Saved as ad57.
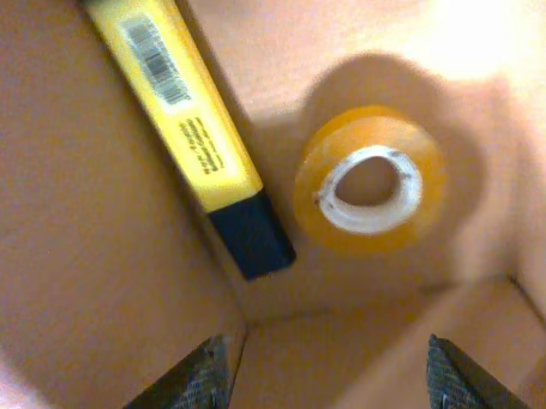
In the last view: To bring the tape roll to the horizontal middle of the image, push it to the left.
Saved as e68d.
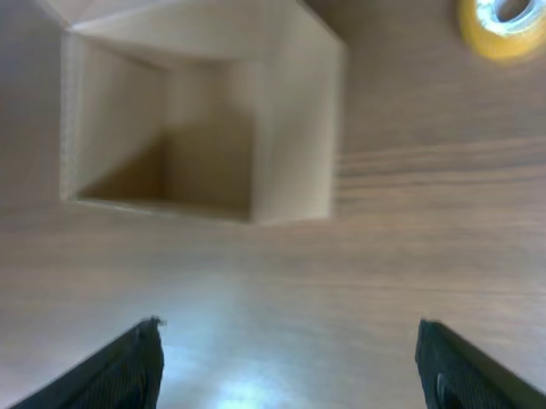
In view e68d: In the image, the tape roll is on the right.
